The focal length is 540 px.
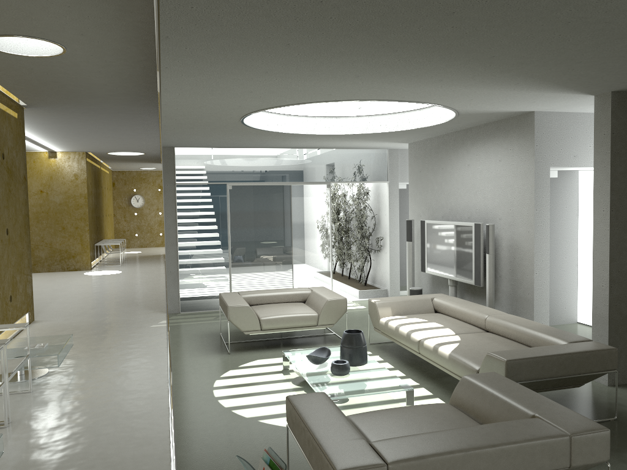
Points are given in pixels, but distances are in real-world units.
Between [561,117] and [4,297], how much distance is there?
711 cm

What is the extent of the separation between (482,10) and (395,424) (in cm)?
234

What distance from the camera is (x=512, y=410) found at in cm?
311

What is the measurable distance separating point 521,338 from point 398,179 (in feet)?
17.2

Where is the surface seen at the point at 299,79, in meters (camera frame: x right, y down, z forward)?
(-0.11, -1.19, 4.16)

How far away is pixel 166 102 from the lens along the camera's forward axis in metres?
4.99

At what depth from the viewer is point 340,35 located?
10.2ft

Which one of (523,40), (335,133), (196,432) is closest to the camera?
(523,40)

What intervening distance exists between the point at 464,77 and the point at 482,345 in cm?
236

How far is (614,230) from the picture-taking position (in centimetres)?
497

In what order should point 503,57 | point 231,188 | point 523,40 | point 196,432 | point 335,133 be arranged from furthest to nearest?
point 231,188 > point 335,133 > point 196,432 > point 503,57 > point 523,40

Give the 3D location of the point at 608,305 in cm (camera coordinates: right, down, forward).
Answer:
(271, 65, 500)

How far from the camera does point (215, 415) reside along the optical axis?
4.53 metres

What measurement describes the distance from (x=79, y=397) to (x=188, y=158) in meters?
4.68

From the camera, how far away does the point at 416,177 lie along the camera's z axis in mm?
8690

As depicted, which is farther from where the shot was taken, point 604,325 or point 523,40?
point 604,325

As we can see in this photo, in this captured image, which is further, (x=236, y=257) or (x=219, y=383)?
(x=236, y=257)

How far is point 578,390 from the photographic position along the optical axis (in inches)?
195

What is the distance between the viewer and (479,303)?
23.1 ft

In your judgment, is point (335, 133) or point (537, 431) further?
point (335, 133)

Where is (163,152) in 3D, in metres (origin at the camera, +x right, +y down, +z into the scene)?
(-2.40, -1.32, 8.69)

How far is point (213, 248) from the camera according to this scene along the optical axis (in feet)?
29.5

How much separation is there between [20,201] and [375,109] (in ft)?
17.4
